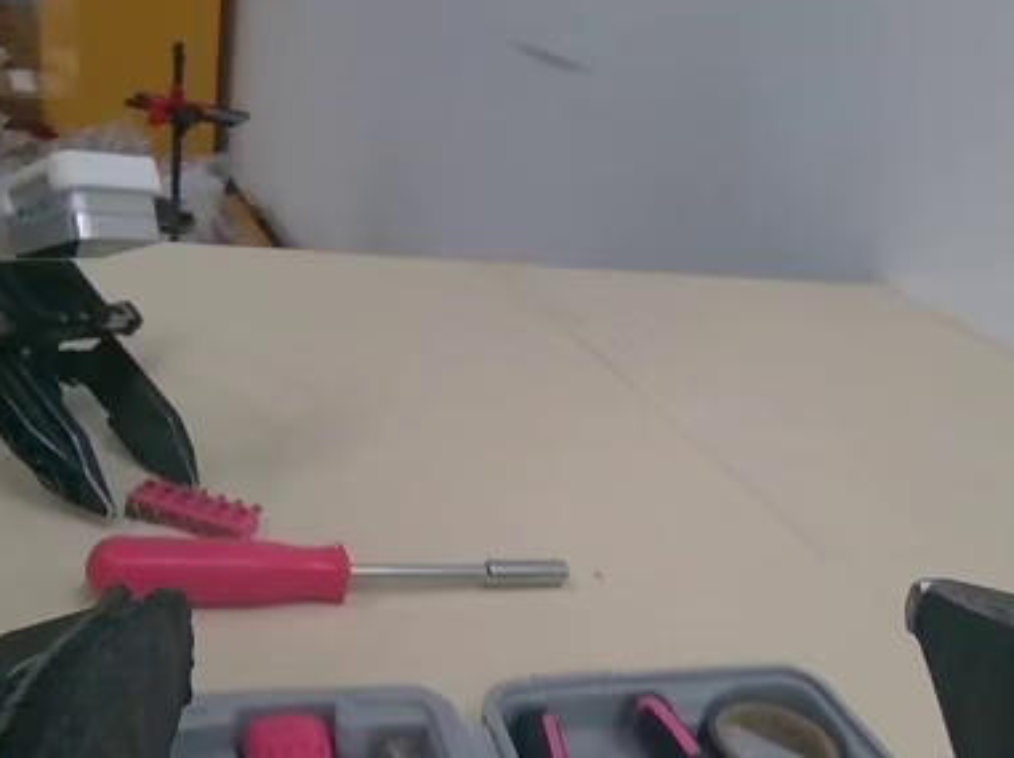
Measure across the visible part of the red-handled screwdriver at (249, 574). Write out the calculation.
Real span ≈ 16.7 cm
Endpoints: (86, 569), (551, 586)
Apparent span = √((551 − 86)² + (586 − 569)²) = 465 px
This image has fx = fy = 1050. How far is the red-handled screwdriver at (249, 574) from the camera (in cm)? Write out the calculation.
Depth = focal length × real span ÷ apparent span = 1050 × 16.7 ÷ 465 = 37.7 cm
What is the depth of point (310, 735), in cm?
28.0
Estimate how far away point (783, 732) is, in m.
0.328
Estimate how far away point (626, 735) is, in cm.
31.1
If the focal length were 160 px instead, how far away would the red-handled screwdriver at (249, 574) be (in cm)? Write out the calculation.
Depth = focal length × real span ÷ apparent span = 160 × 16.7 ÷ 465 = 5.7 cm
